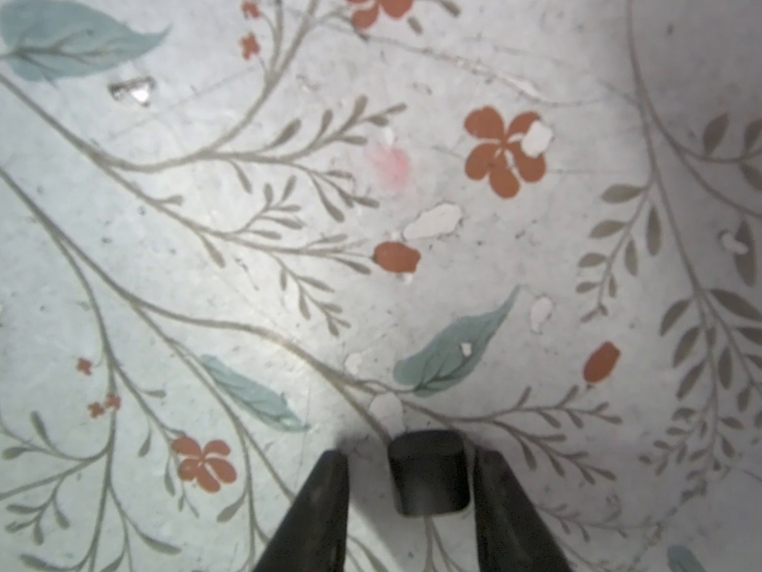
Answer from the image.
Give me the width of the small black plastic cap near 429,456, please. 1.7 cm.
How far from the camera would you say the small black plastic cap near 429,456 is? 9.0 cm.
